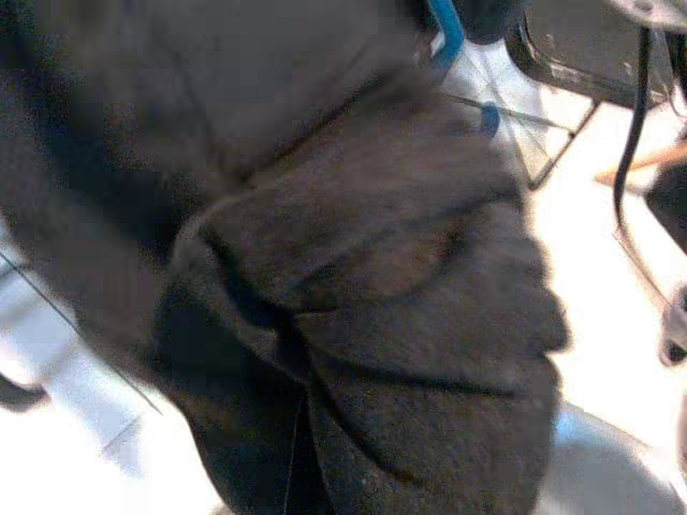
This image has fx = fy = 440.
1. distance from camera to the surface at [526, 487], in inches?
2.5 inches.
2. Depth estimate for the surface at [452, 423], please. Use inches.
2.5 inches.
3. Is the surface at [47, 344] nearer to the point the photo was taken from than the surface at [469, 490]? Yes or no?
No.
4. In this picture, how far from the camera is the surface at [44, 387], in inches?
26.4 inches.
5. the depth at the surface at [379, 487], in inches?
2.6 inches.
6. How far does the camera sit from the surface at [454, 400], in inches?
2.5 inches.
